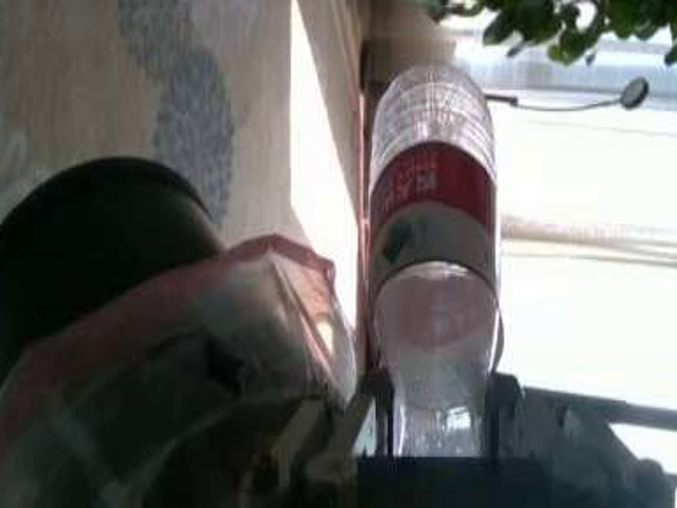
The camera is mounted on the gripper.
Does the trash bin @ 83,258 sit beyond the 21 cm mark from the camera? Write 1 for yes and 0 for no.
1
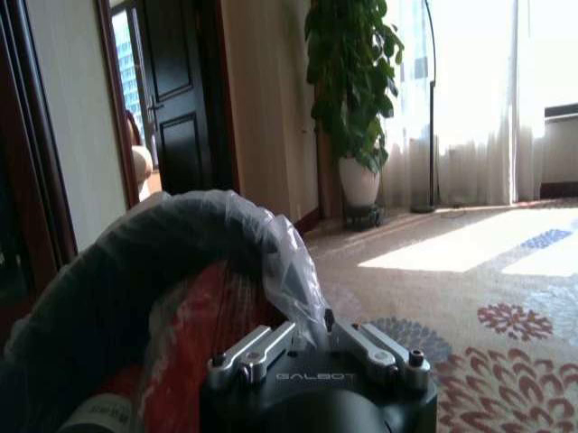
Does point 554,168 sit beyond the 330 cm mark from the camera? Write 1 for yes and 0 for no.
0
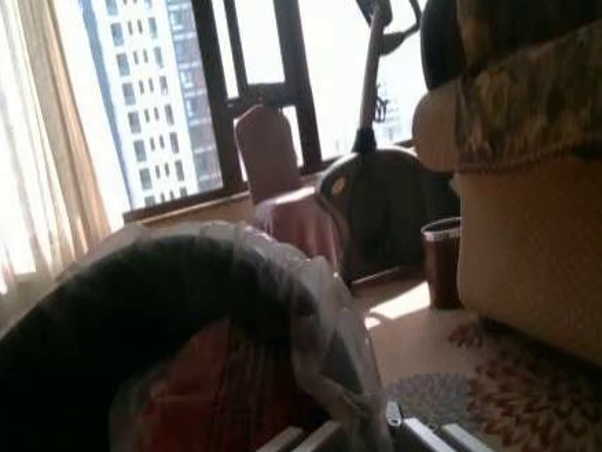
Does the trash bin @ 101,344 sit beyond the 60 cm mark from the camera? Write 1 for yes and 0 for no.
0
